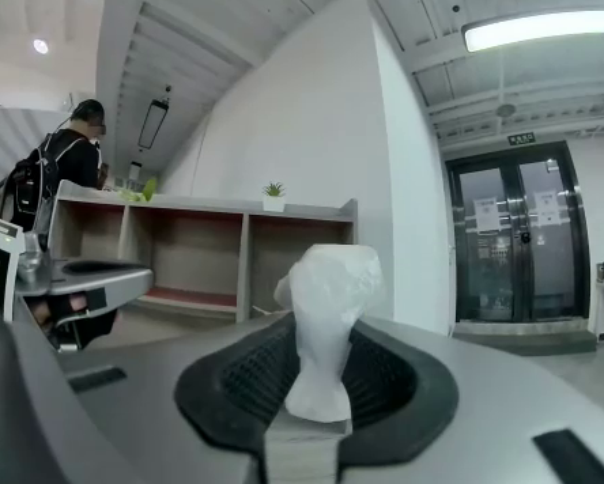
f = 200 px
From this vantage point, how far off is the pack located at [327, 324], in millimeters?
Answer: approximately 103 mm
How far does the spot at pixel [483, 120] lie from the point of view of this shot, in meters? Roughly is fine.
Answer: approximately 1.73 m
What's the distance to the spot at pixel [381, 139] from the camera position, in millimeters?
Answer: approximately 584 mm
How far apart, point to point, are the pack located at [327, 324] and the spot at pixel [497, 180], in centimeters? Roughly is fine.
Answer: approximately 351 cm
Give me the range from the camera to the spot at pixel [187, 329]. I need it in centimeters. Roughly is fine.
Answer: approximately 53 cm
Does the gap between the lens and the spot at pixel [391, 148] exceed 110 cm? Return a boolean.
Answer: false
